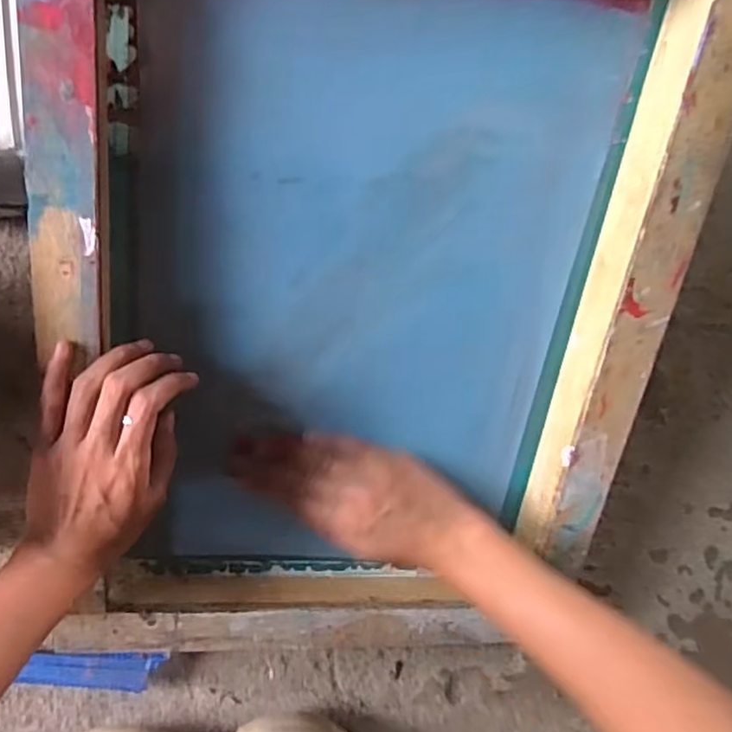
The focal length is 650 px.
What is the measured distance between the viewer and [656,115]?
1.281 ft

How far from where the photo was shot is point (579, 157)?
1.300ft

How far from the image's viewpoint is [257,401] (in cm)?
42.2

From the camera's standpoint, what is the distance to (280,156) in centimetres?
36.4

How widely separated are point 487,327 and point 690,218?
0.405 feet

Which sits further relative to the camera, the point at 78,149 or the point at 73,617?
the point at 73,617

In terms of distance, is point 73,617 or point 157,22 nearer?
point 157,22

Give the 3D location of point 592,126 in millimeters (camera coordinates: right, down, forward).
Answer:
(122, -134, 391)

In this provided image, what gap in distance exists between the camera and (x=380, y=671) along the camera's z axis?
51.1 centimetres

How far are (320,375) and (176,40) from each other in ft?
0.691

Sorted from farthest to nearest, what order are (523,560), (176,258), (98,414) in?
(523,560), (176,258), (98,414)

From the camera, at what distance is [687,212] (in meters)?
0.395

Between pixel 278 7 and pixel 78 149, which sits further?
pixel 278 7

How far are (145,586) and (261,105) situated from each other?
1.059ft

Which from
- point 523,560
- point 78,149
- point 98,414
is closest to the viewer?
point 78,149

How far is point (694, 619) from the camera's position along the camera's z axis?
23.20 inches

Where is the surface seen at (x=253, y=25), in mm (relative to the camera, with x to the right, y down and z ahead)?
(-60, -175, 333)

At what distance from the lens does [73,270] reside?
12.66 inches

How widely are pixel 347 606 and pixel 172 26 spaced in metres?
0.381

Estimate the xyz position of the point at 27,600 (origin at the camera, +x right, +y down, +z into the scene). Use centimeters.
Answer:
(-17.6, 12.1, 31.0)

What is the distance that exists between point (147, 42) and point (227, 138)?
0.201ft

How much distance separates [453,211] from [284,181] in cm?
10.2

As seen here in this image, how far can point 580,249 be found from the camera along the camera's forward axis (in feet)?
1.416
